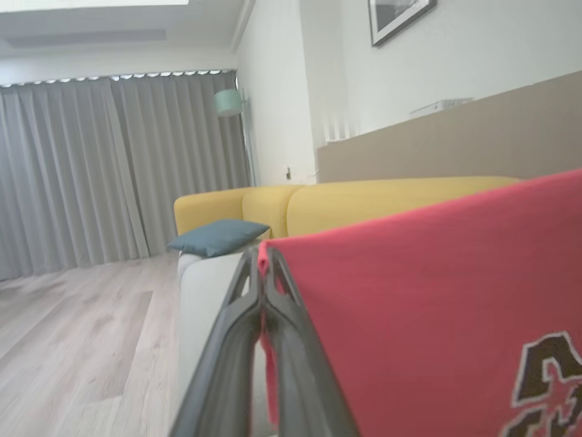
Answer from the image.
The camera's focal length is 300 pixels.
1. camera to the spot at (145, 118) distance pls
~334.1 cm.
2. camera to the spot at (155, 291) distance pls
~216.3 cm.
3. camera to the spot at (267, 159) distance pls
~297.4 cm.
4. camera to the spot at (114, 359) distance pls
~127.2 cm.
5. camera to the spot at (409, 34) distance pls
~145.7 cm.
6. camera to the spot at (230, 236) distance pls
~170.4 cm.
